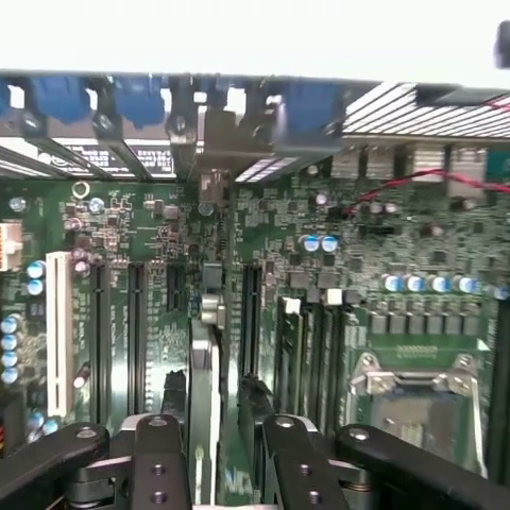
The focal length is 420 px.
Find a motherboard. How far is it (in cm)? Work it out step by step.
Location: (358, 276)
Edge pixels: (3, 353), (498, 307)
Apparent size = sqrt((498 - 3)^2 + (353 - 307)^2) = 497 px
True size ≈ 27.4 cm
Depth = focal length * true size / apparent size = 420 * 27.4 / 497 = 23.2 cm
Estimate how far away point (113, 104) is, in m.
0.108
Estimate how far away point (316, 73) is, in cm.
7.3
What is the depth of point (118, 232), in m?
0.225
